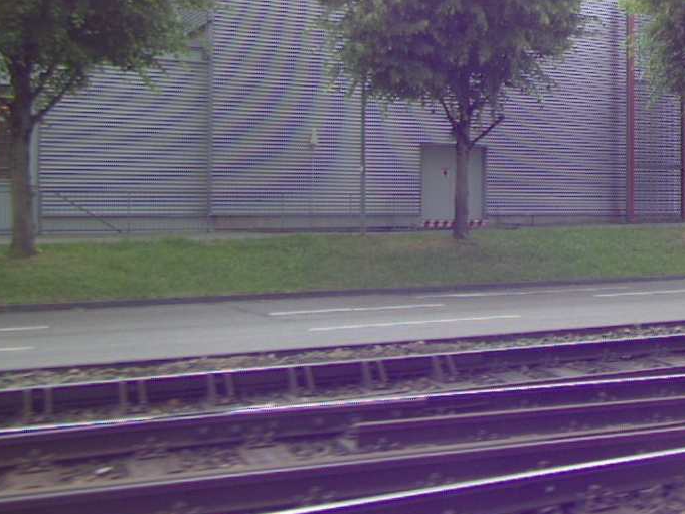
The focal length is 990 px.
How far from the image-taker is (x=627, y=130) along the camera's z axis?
3287 centimetres

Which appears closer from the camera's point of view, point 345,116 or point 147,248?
point 147,248

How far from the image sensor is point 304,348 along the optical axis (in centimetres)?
883

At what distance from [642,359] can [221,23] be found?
21520mm

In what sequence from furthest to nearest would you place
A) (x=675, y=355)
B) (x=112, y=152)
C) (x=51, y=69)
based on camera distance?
(x=112, y=152)
(x=51, y=69)
(x=675, y=355)

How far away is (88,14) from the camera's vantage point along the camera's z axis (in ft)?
62.5

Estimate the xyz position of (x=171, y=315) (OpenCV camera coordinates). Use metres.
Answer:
(-2.29, 0.76, 14.57)

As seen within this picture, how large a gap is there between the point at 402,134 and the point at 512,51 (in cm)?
941

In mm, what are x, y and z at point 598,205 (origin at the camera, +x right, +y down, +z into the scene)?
(8842, -1642, 33300)

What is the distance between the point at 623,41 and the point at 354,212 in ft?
37.3

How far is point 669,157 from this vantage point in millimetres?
33787

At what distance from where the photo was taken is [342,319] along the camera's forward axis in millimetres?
12709

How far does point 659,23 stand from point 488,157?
7.12 m

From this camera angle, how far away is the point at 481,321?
11682mm

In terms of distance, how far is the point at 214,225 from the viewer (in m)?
26.7

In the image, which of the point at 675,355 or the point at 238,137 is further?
the point at 238,137

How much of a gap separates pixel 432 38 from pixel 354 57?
72.2 inches

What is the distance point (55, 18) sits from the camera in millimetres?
18742

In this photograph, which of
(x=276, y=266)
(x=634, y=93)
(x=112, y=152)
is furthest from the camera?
(x=634, y=93)

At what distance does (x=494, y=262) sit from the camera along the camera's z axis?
2167cm

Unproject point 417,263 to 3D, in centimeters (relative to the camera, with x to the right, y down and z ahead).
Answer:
(165, 12, 2133)

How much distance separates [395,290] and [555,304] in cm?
489
